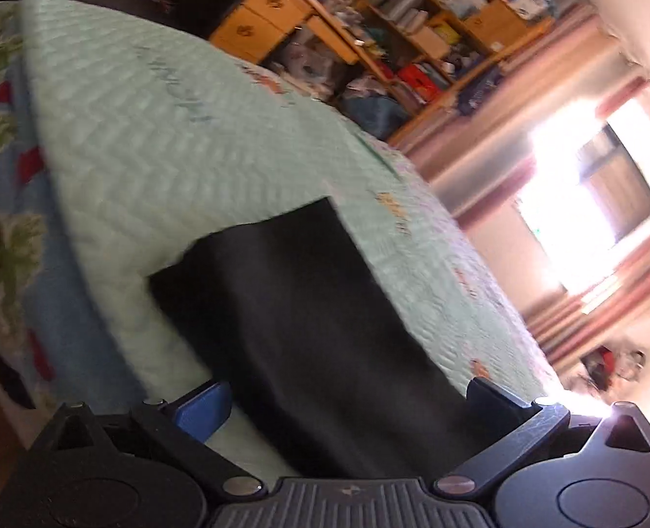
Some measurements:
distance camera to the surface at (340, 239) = 26.7 centimeters
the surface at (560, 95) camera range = 190.0 centimeters
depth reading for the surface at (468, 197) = 226.4 centimeters
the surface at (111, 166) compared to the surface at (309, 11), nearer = the surface at (111, 166)
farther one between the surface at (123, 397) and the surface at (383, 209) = the surface at (383, 209)
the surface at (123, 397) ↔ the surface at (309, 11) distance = 151.0 centimeters
